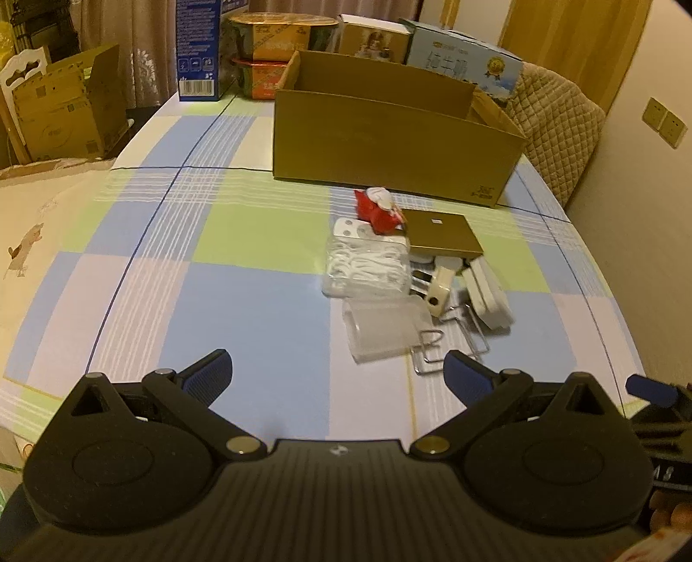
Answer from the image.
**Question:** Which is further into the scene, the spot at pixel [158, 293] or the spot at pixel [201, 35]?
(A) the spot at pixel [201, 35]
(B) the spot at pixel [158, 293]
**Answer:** A

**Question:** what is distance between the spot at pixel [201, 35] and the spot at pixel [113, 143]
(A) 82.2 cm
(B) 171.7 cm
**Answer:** A

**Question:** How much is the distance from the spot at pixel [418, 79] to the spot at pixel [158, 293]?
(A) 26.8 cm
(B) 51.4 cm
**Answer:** B

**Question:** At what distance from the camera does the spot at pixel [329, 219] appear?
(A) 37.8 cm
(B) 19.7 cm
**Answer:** A

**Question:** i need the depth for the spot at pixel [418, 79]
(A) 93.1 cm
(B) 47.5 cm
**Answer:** B

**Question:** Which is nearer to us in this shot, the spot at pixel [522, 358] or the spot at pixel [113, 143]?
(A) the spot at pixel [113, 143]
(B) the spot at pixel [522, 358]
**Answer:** B

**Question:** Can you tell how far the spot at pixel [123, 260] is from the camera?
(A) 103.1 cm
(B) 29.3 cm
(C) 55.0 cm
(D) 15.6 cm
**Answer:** B

